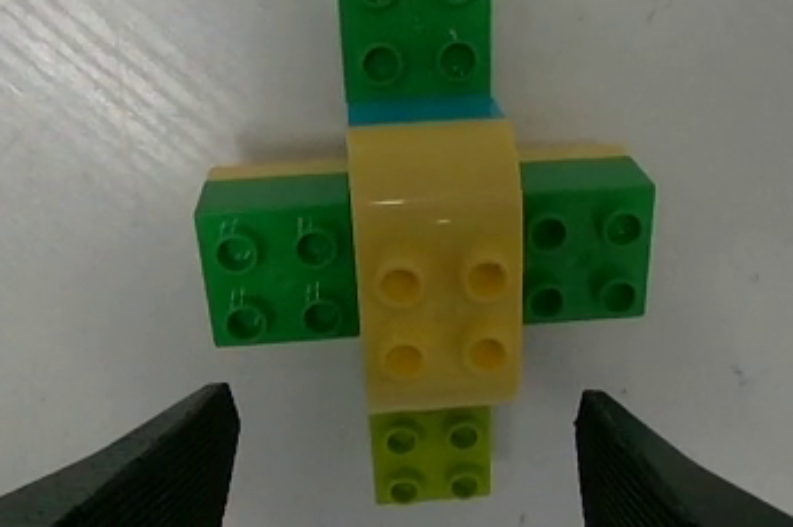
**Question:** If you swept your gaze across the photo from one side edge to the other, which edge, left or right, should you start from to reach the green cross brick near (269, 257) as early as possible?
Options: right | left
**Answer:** left

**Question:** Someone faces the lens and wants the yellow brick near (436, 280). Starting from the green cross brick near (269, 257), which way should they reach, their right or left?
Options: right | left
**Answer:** left

